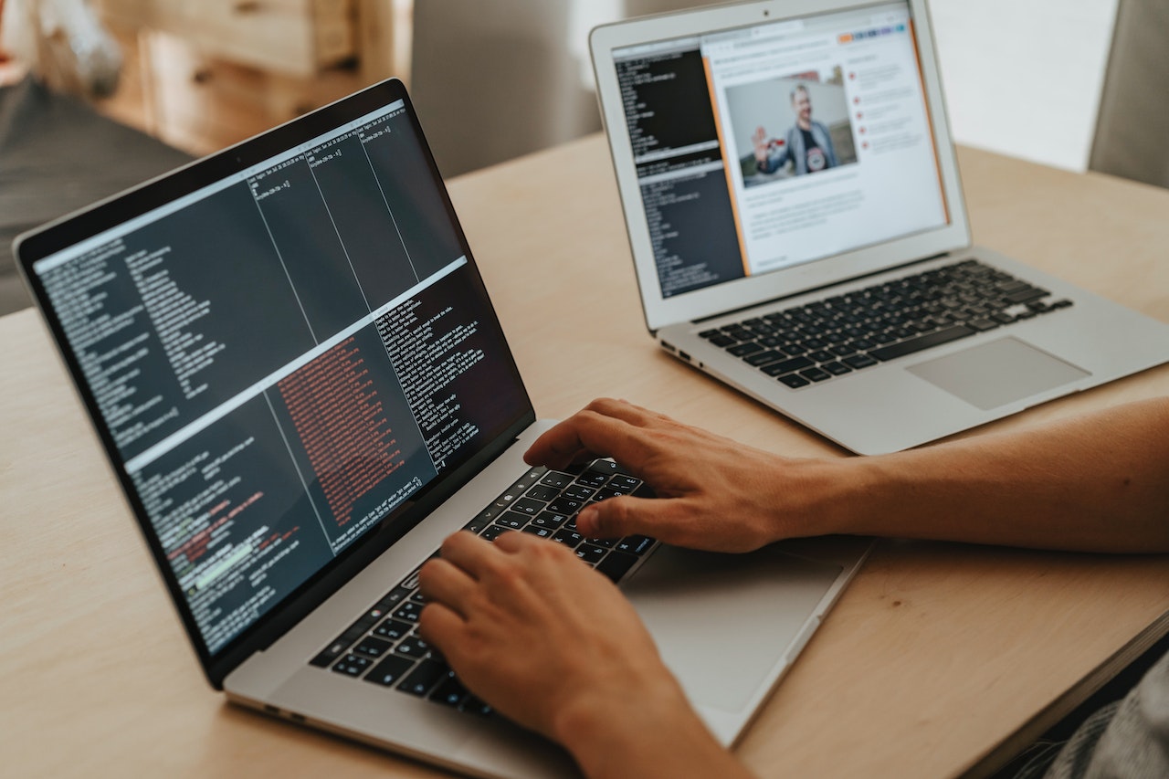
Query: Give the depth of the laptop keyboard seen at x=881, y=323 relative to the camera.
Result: 1.109 m
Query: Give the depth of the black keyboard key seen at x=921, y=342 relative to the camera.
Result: 1.083 m
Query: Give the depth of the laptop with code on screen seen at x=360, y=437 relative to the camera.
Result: 0.838 m
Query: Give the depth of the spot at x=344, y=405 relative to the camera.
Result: 0.834 m
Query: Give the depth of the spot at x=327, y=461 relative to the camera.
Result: 0.818 m
